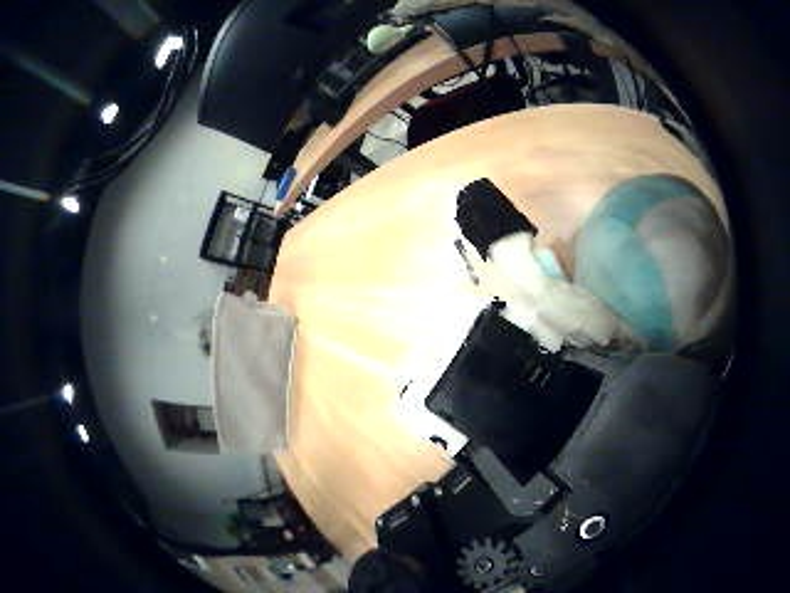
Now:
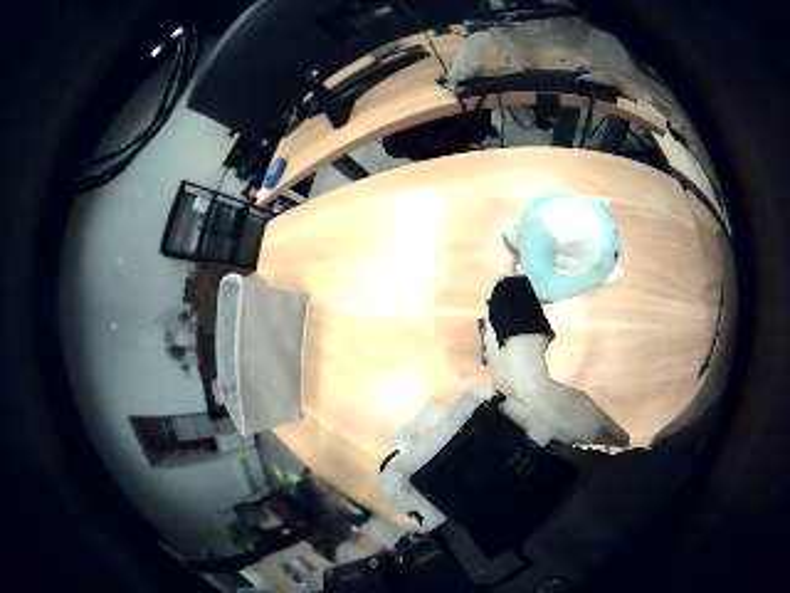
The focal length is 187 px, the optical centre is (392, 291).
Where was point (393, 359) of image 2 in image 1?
[361, 431]
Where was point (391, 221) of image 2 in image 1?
[379, 230]
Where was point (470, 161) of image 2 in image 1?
[492, 130]
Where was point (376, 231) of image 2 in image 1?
[362, 244]
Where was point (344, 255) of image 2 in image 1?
[329, 276]
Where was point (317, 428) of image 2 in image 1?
[297, 463]
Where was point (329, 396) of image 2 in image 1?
[305, 438]
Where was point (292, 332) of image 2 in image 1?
[275, 360]
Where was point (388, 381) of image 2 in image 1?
[355, 454]
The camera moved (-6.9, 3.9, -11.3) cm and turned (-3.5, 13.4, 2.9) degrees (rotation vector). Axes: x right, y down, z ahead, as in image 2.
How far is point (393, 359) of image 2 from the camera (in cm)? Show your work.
Same point in image 1: (361, 431)
Lens distortion: too large to triangulate
Depth by eye ≈ 28.6 cm
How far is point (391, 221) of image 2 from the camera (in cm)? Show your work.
Same point in image 1: (379, 230)
Lens distortion: small
Without the rotation = (379, 230) rotated by (3.5, -13.4, -2.9) degrees = (329, 216)
Shift in x = 329 - 391 = -62 px
Pixels from centre = 329 - 392 = -63 px
Depth = (focal length * move right - pixels from centre * move ahead) / shift = (187 * (-6.9) - (-63) * (-11.3)) / (-62) = (-1290.3 - 711.9) / (-62) = -2002.2 / (-62) = 32.3 cm
